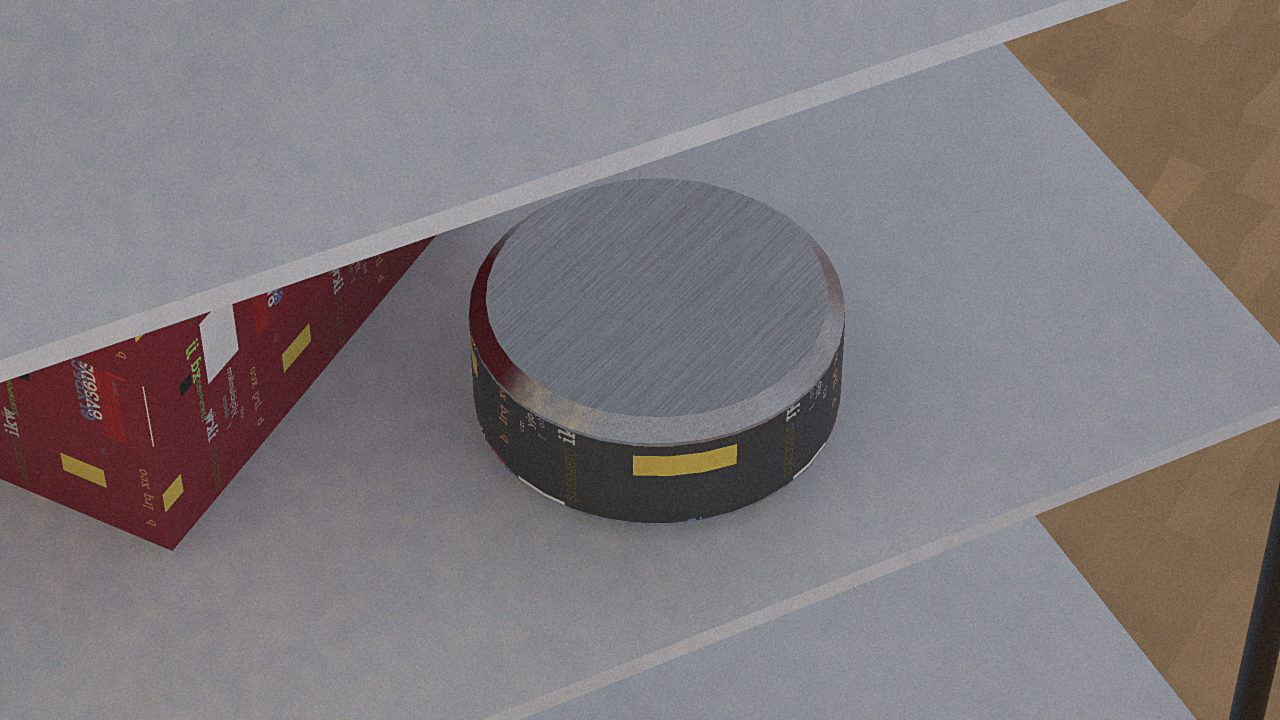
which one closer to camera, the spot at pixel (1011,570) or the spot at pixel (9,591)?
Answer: The spot at pixel (9,591).
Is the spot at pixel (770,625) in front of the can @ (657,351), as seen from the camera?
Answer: No.
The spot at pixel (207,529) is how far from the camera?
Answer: ~68.3 cm.
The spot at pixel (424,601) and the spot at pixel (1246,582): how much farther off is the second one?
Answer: ~20.1 cm.
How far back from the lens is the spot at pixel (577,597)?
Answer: ~66.8 cm.
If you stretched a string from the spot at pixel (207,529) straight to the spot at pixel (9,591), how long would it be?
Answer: ~4.6 cm.
